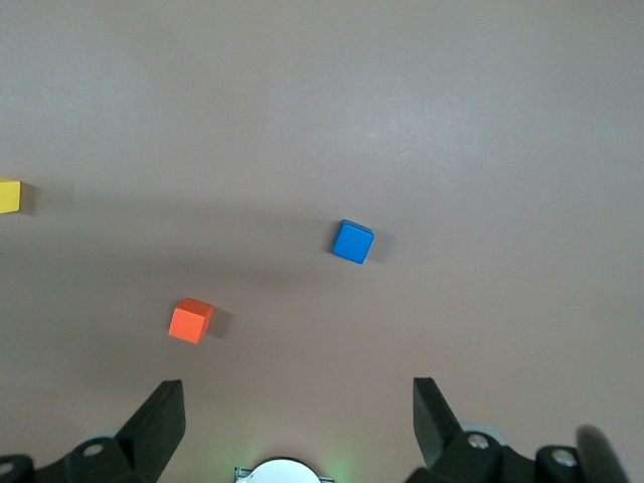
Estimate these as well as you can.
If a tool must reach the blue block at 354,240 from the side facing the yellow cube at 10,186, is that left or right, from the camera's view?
left

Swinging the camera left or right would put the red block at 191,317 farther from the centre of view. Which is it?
right

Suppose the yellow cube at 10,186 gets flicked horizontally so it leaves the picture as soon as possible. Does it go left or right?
left

